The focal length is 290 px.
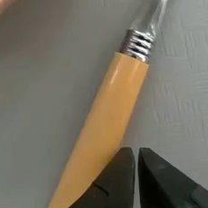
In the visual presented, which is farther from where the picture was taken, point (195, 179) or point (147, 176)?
point (195, 179)

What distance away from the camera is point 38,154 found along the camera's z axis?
12.2 cm

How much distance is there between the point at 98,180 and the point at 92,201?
0.012m

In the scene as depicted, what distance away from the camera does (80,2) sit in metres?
0.118

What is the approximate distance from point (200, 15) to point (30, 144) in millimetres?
88

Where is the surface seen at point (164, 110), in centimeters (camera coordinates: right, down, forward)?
(2.5, 0.3, 11.6)

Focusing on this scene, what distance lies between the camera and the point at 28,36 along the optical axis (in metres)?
0.121

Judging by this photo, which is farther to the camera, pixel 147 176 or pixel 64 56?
pixel 64 56

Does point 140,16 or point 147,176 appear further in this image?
point 140,16

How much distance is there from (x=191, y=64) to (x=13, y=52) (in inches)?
2.89

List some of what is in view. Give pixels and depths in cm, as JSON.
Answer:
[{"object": "orange-handled spoon", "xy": [97, 130], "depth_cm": 10.9}]

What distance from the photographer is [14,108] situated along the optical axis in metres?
0.123

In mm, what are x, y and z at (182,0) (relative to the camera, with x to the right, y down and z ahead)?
(31, -41, 114)

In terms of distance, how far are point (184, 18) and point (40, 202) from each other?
0.097 metres

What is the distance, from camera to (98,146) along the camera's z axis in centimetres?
10.9

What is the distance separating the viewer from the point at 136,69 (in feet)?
0.357

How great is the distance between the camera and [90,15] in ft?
0.386

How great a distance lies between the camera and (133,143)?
0.118 meters
